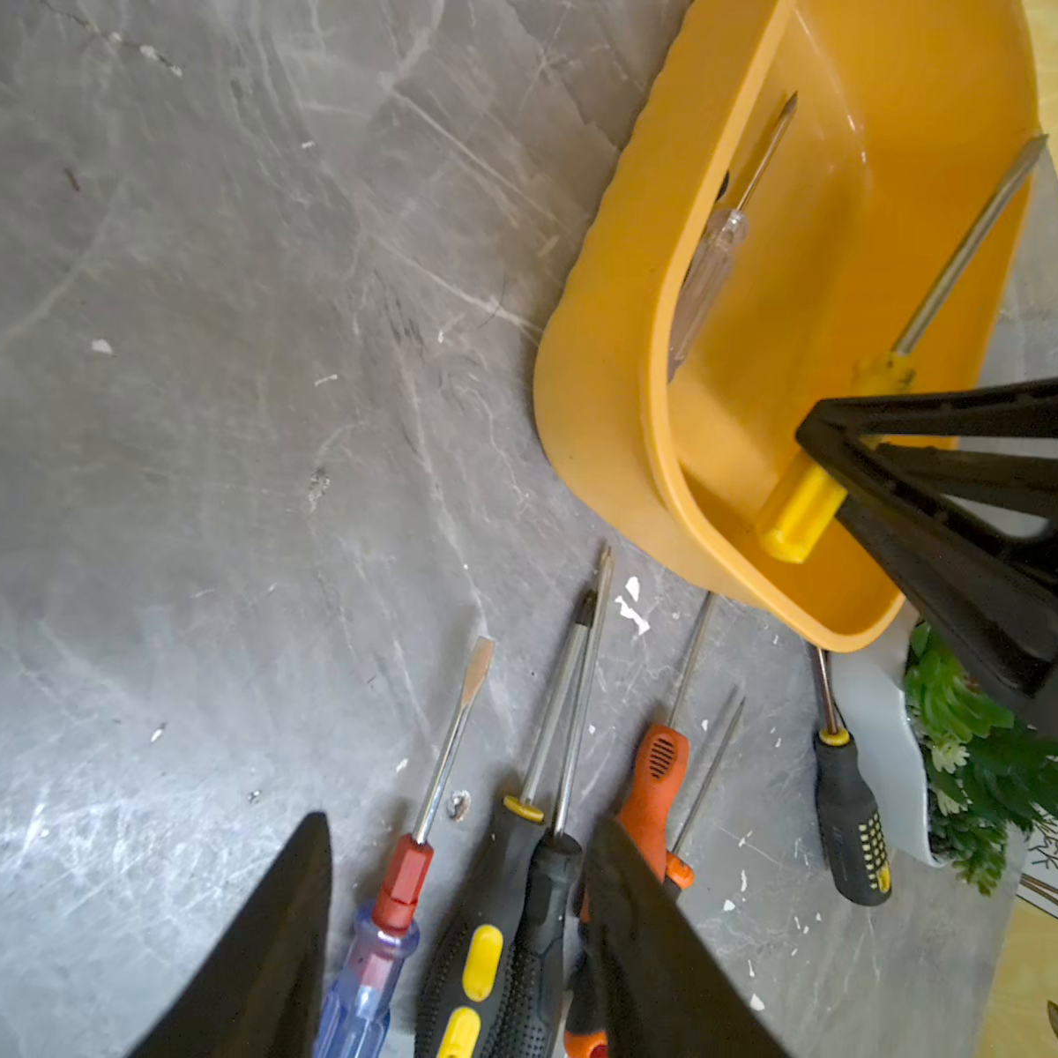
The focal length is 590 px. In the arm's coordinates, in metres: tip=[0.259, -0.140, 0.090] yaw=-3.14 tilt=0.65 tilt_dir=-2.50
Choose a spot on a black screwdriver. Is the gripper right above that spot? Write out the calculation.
Black screwdriver: at (848, 817)
Spot straight below the gripper: (293, 676)
Gap right in the image ≈ 0.286 m
Gap up in the image ≈ -0.120 m
Image right, in the arm's axes = (cos(yaw), sin(yaw)) = (cos(-3.14), sin(-3.14)) = (-1.000, -0.002)
Image up, in the arm's axes = (-sin(yaw), cos(yaw)) = (0.002, -1.000)
Move = gap right · image right + gap up · image up = 0.286 · (-1.000, -0.002) + (-0.120) · (0.002, -1.000) = (-0.286, 0.119) m
Goal = tip + move = (0.259, -0.140) + (-0.286, 0.119) = (-0.027, -0.021) m
Distance to move = √((-0.286)² + 0.119²) = 0.310 m
Lined up (within 0.02 m)? 0.310 ≥ 0.02, so no
